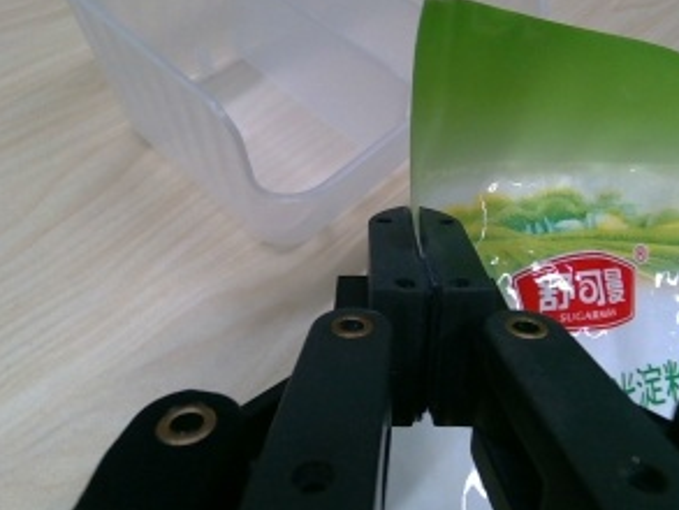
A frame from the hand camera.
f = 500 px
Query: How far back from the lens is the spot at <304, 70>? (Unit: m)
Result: ~0.275 meters
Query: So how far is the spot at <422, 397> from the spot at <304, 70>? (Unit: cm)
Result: ~22.7 centimeters
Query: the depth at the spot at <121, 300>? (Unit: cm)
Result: ~23.0 centimeters
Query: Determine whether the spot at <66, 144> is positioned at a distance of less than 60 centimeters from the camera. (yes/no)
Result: Yes
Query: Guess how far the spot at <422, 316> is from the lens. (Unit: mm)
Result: ~85 millimeters
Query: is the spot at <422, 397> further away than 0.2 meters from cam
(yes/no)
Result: No
